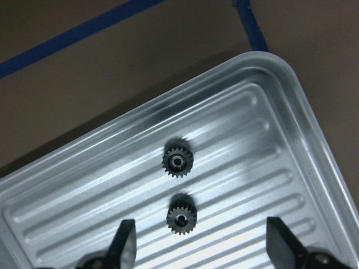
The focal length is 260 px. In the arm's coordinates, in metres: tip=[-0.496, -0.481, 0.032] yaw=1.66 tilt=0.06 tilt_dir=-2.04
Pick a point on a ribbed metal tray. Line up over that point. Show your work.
Ribbed metal tray: pixel (263, 106)
Where the gripper would land: (198, 211)
Offset right in the image ≈ 0.046 m
Offset up in the image ≈ 0.074 m
Image right, in the arm's axes = (cos(yaw), sin(yaw)) = (cos(1.66), sin(1.66)) = (-0.089, 0.996)
Image up, in the arm's axes = (-sin(yaw), cos(yaw)) = (-0.996, -0.089)
Move = offset right * image right + offset up * image up = 0.046 * (-0.089, 0.996) + 0.074 * (-0.996, -0.089) = (-0.078, 0.039) m
Target = tip + move = (-0.496, -0.481) + (-0.078, 0.039) = (-0.574, -0.442) m
Length of the move = sqrt((-0.078)^2 + 0.039^2) = 0.087 m
Lined up to begin with (within 0.02 m)? 0.087 >= 0.02, so no
